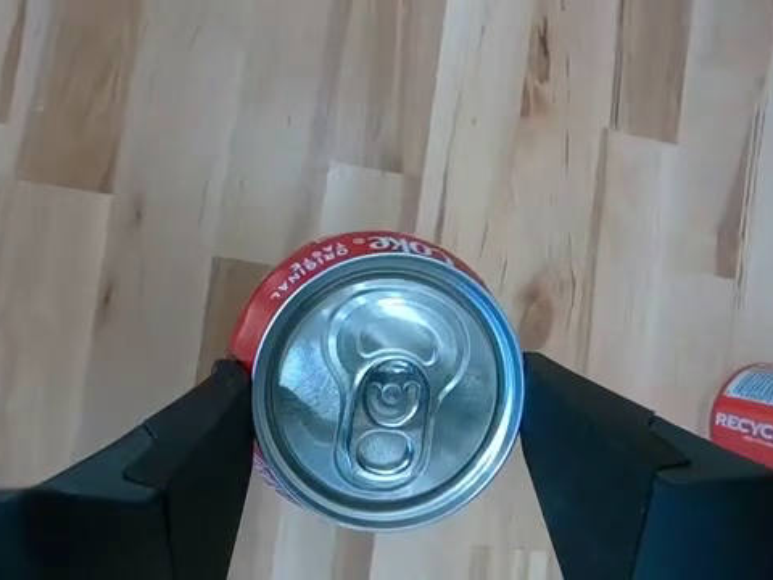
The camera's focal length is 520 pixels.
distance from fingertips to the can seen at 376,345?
~15 mm

